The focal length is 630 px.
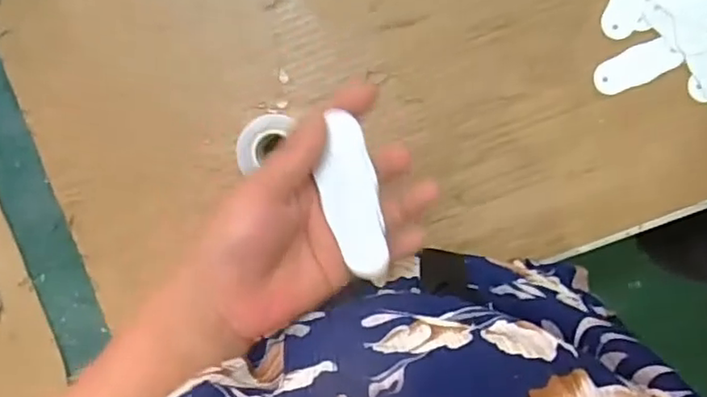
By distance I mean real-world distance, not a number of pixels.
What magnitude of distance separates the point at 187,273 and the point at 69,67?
0.30 meters

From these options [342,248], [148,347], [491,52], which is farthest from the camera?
[491,52]

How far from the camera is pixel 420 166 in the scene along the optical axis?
0.52 meters

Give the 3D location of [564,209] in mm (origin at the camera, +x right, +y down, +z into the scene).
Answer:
(173, 9, 519)

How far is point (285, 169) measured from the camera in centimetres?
32.2

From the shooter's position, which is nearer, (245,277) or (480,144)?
(245,277)

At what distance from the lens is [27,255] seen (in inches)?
21.52

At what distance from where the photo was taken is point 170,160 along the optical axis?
0.53 meters

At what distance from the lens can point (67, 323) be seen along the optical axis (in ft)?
1.80

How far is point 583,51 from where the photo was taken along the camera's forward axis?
51.5 cm

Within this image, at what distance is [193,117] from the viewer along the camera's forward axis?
0.52 metres

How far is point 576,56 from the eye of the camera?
51.5cm

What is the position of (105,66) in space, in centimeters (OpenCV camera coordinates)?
(-20.5, -10.9, 52.3)

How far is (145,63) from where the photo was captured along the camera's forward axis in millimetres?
524

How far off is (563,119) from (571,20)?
0.259ft

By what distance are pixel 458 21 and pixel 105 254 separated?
350 mm

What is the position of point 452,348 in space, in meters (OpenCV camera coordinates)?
(0.036, 0.055, 0.234)

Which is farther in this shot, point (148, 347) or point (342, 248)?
point (342, 248)

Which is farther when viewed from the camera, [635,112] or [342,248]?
[635,112]

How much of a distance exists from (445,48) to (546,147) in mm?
116

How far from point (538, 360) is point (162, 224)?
14.98 inches

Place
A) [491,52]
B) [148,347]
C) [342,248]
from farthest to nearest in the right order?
[491,52] → [342,248] → [148,347]

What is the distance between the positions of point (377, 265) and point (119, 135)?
0.959 feet
